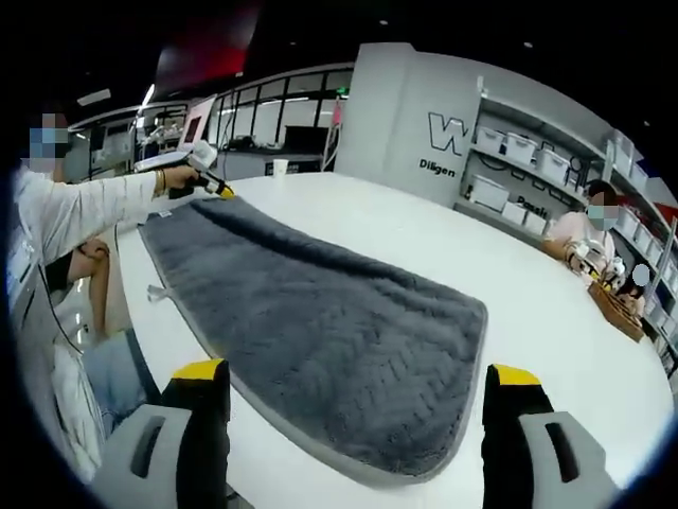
- the long grey towel at (318, 318) observed depth: 0.25 m
- the white table at (424, 244) z-depth: 0.54 m
- the spot at (501, 310) distance from viewpoint: 0.34 m
- the white table at (424, 244) / the long grey towel at (318, 318) distance: 0.37 m
- closest between the spot at (170, 308) and the spot at (331, 135): the spot at (170, 308)
- Euclidean distance the spot at (449, 192) to the spot at (501, 310): 2.51 m
- lens-to-spot at (449, 192) distance: 2.47 m
